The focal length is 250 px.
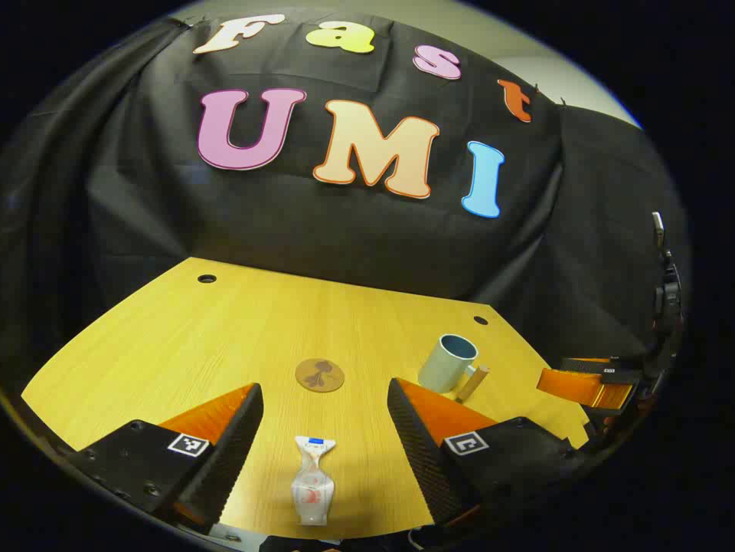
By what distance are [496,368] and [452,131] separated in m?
0.755

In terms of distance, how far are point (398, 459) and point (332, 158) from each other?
735mm

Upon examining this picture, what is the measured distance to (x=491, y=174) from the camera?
0.683 metres

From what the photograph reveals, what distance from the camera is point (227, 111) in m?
0.440

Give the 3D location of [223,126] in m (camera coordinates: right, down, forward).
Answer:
(-0.360, -0.471, 0.460)

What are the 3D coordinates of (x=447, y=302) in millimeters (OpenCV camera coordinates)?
(279, 100, 814)

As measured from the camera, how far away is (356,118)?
55.0 cm

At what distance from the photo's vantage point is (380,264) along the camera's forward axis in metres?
0.758

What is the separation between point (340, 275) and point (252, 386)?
2.092ft

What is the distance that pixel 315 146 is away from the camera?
564 millimetres

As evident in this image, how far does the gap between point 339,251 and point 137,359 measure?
1.962 ft

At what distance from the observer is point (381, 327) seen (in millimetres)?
556

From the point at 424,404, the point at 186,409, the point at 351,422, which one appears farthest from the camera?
the point at 351,422

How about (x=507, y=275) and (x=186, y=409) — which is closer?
(x=186, y=409)

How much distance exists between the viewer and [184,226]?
0.570 m

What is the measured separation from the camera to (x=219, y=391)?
0.261 m

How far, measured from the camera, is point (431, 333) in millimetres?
580

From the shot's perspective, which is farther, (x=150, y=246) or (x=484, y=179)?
(x=484, y=179)

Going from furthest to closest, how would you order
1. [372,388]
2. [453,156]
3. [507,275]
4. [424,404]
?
[507,275]
[453,156]
[372,388]
[424,404]

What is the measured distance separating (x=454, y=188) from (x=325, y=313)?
0.574m

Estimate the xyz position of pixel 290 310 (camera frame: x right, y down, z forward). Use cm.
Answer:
(-17.1, 8.7, 52.5)

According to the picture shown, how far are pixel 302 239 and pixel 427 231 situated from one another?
1.243 feet
